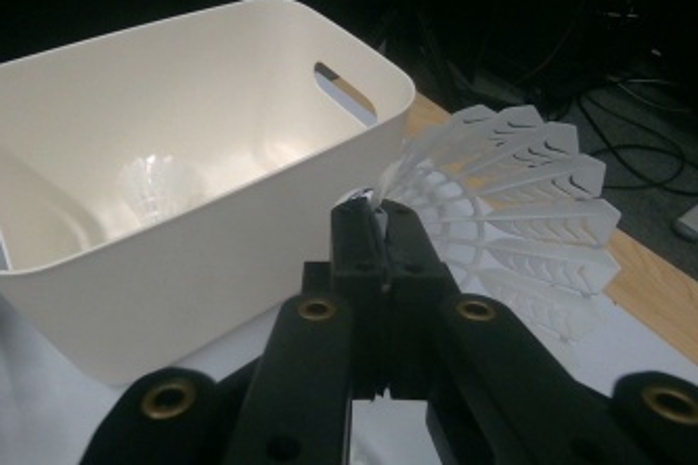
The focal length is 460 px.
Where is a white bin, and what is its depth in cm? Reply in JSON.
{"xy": [172, 122], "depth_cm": 38.7}
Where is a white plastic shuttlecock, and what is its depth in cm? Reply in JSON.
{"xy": [493, 176], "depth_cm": 16.0}
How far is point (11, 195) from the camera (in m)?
0.311
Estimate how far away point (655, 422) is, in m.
0.052
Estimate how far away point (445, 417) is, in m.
0.070
